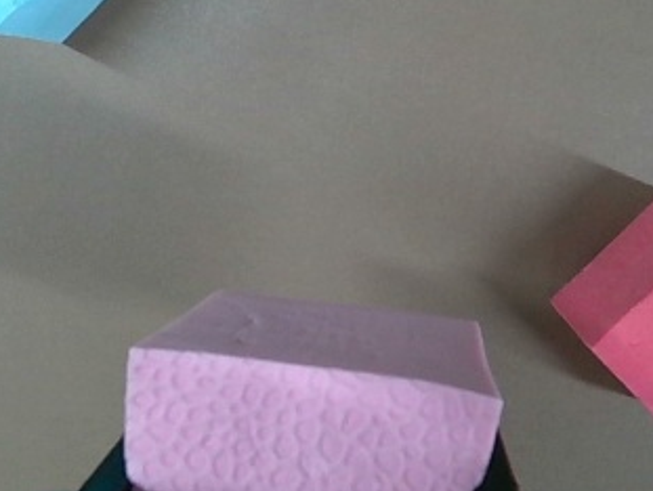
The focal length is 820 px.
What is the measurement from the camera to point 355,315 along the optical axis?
165mm

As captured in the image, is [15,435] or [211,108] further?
[15,435]

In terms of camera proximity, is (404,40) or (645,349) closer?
(645,349)

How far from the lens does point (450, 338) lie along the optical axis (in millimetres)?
156

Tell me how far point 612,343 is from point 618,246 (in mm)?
56

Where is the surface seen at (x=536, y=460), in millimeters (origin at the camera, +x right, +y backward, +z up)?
(84, -328, -85)

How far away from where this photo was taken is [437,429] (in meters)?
0.13

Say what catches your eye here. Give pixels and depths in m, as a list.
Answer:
- pink cube (307,468): 0.129 m

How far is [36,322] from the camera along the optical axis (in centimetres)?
33.0

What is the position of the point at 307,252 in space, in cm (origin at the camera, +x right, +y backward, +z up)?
(-0.7, -31.7, -0.2)

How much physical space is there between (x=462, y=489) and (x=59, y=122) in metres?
0.24

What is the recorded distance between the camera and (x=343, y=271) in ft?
1.04

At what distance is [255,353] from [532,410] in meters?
0.22

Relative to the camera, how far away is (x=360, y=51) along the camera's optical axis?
301 mm

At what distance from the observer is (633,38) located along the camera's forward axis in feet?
0.96

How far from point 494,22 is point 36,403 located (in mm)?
234

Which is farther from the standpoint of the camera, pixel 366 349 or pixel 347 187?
pixel 347 187

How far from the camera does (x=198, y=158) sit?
313mm
